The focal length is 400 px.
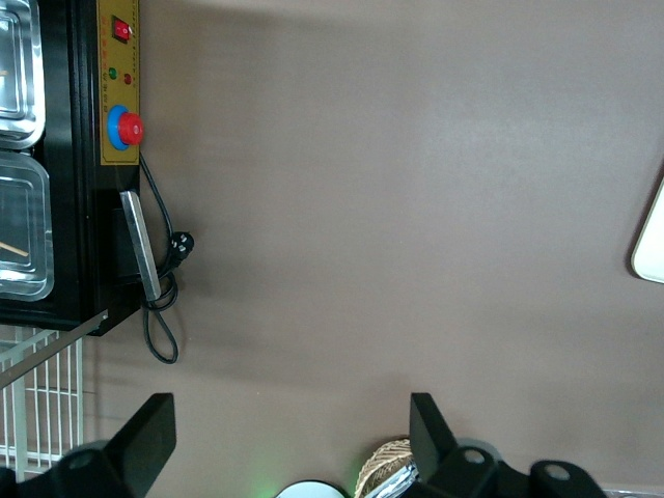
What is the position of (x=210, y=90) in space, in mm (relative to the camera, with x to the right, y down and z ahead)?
(-173, -227, 555)

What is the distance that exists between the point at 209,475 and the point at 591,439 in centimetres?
65.5

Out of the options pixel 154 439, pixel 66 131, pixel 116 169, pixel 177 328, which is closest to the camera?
pixel 154 439

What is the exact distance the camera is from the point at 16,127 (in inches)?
17.13

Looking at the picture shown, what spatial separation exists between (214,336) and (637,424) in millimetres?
704

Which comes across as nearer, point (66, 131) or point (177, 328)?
point (66, 131)

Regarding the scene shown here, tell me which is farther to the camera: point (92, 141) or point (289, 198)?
point (289, 198)

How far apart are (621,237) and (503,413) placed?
12.95 inches

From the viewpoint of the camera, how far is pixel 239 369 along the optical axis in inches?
25.91

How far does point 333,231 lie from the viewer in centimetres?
59.6

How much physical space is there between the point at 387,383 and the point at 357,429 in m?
0.098

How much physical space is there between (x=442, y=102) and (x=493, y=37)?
101mm

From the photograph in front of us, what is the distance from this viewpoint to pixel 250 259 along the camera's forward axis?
2.010 ft

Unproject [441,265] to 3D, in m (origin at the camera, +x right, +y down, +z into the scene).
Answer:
(0.159, 0.016, 0.602)

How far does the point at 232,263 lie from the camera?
2.019 feet

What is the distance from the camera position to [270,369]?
65.6cm

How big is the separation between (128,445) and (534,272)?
61.0cm

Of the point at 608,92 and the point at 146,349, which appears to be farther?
the point at 146,349

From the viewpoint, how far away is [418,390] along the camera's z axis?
27.18 inches

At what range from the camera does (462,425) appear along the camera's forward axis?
0.694 m

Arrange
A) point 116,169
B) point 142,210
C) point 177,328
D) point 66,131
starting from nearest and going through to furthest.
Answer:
point 66,131 < point 116,169 < point 142,210 < point 177,328

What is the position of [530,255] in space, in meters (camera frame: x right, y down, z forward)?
(0.291, 0.002, 0.595)

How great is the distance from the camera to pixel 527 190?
1.879 ft
